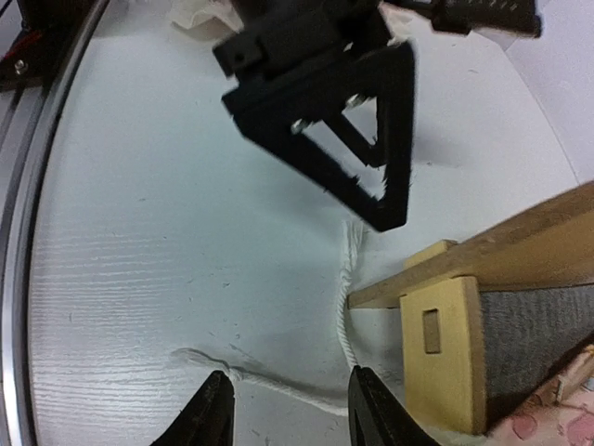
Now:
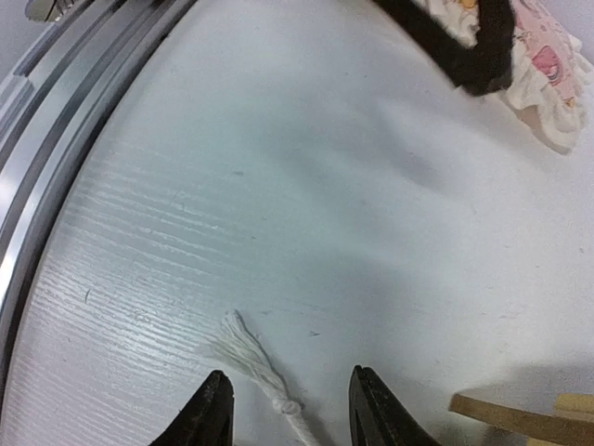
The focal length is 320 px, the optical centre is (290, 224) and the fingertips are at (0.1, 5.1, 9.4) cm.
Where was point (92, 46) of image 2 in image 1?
[7, 145]
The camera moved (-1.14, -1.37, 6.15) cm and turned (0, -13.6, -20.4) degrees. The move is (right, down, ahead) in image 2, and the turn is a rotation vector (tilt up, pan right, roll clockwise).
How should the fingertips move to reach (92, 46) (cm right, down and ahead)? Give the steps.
Match in image 1: (7, 145)
Lens distortion: too large to triangulate
Depth by eye ≈ 15.2 cm
Right of the camera ≈ -12.4 cm
Down from the camera ≈ -11.1 cm
From the fingertips = (right, down, depth) − fingertips = (-12.4, -11.1, 15.2) − (0.1, 5.1, 9.4) = (-12.5, -16.2, 5.8) cm
Between the fingers? no
